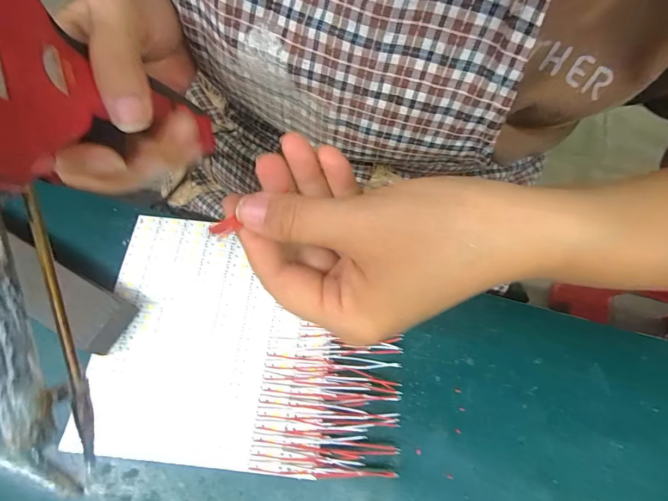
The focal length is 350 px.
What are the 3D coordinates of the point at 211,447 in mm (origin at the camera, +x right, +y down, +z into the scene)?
(-67, 108, 194)

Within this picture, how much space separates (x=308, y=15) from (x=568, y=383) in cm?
24.6

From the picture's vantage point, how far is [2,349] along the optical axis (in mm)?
115

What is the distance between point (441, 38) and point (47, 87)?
16.3cm

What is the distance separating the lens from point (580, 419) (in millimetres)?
203

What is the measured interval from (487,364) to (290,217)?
15.4cm

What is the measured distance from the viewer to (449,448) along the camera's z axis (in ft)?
0.642

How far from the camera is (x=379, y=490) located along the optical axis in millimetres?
188

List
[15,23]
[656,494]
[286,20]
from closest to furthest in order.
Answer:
[15,23]
[286,20]
[656,494]

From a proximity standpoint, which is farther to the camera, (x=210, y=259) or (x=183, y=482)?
(x=210, y=259)

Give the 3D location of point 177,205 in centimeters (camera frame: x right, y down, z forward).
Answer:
(-16.4, -4.7, 36.9)

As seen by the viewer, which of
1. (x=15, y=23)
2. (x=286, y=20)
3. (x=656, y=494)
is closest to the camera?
(x=15, y=23)

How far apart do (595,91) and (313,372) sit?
20.0cm

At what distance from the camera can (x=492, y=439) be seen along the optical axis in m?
0.198

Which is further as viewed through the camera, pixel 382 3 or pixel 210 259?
pixel 210 259

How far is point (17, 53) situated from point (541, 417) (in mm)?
299

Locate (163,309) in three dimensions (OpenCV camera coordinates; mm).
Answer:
(-107, 37, 222)

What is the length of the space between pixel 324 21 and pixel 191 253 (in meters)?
0.157

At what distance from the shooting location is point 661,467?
7.66 inches

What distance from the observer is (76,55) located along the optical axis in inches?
6.12

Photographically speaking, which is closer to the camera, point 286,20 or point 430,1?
point 430,1

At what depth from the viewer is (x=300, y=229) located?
142 millimetres

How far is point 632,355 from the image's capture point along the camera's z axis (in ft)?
0.705
